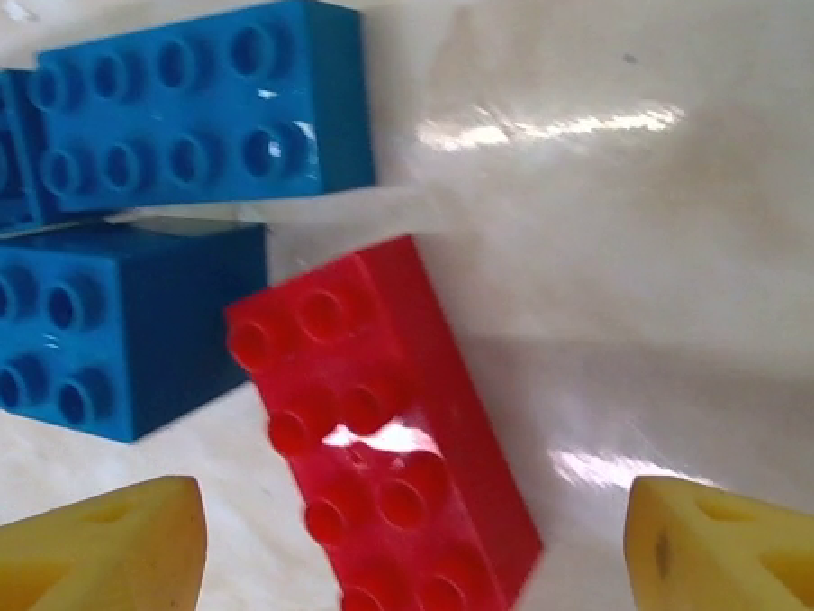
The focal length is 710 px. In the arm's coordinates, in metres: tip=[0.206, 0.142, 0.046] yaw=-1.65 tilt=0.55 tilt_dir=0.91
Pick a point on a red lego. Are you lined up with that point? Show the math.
Red lego: pixel (380, 429)
Going straight down, the gripper lands at: (510, 412)
Gap right in the picture ≈ -0.015 m
Gap up in the picture ≈ 0.002 m
Picture right, in the arm's axes = (cos(yaw), sin(yaw)) = (cos(-1.65), sin(-1.65)) = (-0.079, -0.997)
Picture up, in the arm's axes = (-sin(yaw), cos(yaw)) = (0.997, -0.079)
Move = gap right * picture right + gap up * picture up = -0.015 * (-0.079, -0.997) + 0.002 * (0.997, -0.079) = (0.003, 0.015) m
Goal = tip + move = (0.206, 0.142) + (0.003, 0.015) = (0.209, 0.157) m
Distance to move = sqrt(0.003^2 + 0.015^2) = 0.015 m
Lined up (within 0.02 m)? 0.015 < 0.02, so yes
